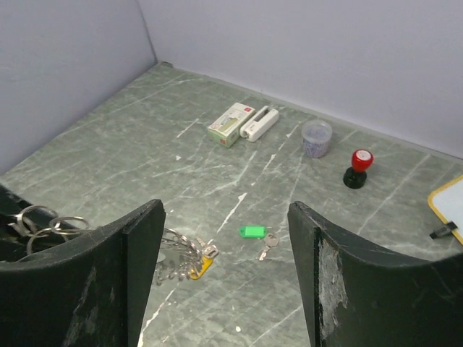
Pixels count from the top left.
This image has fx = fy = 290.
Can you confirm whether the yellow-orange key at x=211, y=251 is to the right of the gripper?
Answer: nope
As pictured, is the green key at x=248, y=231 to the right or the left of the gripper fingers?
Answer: right
